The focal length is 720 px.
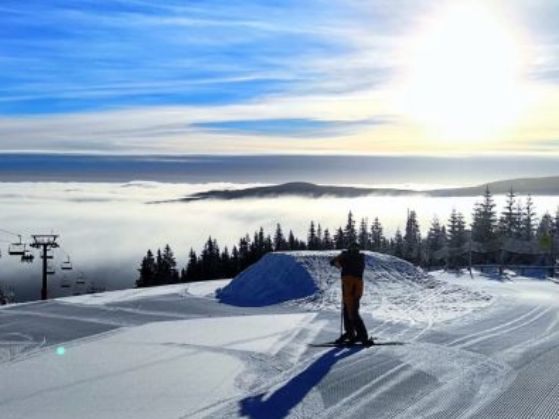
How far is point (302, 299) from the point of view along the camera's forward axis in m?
23.6

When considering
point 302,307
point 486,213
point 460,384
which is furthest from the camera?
point 486,213

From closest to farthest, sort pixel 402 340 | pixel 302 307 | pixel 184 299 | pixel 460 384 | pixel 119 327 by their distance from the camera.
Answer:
1. pixel 460 384
2. pixel 402 340
3. pixel 119 327
4. pixel 302 307
5. pixel 184 299

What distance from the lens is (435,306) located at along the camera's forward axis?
21.1 m

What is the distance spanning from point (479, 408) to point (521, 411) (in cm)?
47

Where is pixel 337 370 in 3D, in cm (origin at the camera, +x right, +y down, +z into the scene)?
(87, 243, 1094)

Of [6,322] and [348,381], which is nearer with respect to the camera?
[348,381]

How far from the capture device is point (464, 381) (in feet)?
33.2

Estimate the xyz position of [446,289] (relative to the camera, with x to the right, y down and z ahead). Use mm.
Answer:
(5827, 2794, 25433)

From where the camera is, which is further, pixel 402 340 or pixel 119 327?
pixel 119 327

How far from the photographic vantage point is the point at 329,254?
2833 centimetres

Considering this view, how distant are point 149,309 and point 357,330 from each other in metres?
10.6

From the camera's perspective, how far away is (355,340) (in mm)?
13626

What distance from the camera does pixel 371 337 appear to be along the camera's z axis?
1454 centimetres

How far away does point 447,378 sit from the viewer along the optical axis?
10285 mm

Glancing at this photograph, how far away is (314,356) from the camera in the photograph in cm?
1230

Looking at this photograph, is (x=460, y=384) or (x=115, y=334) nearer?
(x=460, y=384)

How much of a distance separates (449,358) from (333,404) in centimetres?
378

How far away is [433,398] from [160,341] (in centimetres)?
651

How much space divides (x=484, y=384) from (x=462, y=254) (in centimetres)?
6715

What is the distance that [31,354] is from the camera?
13.2m

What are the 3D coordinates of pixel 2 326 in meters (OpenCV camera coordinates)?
(-7.33, 3.09, 18.90)

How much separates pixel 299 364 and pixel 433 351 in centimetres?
264
